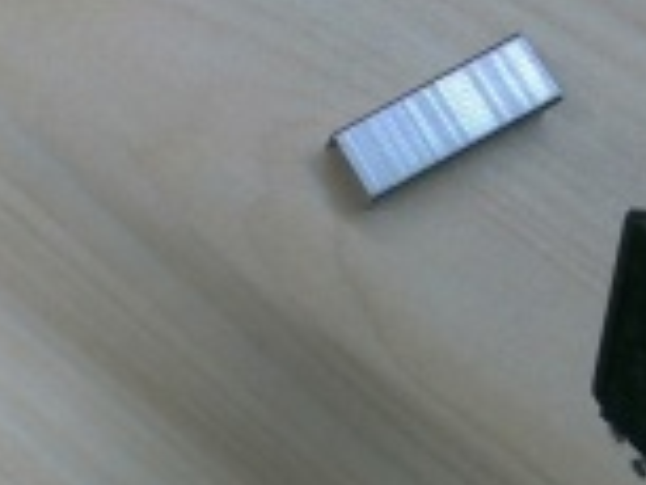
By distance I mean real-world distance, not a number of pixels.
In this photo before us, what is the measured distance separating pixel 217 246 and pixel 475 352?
0.04 m

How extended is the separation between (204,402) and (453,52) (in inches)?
2.86

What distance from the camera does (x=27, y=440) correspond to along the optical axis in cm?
14.9

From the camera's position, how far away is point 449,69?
0.16 m

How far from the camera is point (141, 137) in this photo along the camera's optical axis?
0.16 metres

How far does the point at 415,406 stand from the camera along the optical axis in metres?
0.16

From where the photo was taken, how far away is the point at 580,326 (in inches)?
6.31

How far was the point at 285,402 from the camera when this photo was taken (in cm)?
15.4

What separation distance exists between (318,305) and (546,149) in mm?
46

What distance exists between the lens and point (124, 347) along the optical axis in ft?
0.50

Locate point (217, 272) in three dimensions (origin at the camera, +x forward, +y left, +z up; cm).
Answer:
(15.5, 1.8, -0.5)

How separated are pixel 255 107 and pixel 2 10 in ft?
0.16

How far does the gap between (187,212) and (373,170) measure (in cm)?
3.2

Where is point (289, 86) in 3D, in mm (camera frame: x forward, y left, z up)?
(160, 6, 27)

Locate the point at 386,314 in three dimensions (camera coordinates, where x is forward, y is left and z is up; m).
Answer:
(0.157, -0.009, -0.012)

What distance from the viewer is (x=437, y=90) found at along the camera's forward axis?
0.498 feet

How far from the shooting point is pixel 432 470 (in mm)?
156

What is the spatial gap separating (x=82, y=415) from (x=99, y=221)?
0.03m
